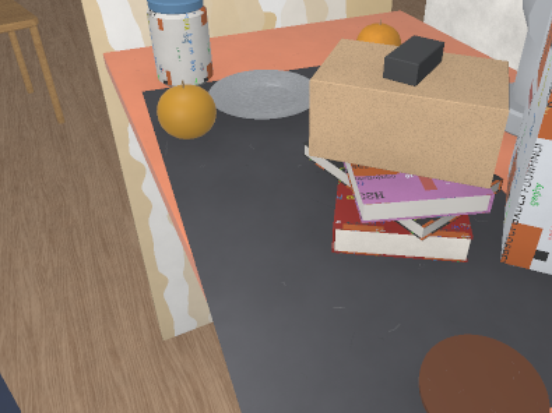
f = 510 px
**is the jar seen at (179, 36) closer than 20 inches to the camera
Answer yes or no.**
No.

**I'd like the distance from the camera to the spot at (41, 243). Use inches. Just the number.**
68.9

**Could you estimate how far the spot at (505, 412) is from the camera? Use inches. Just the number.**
14.0

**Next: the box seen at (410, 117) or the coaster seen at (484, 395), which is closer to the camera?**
coaster

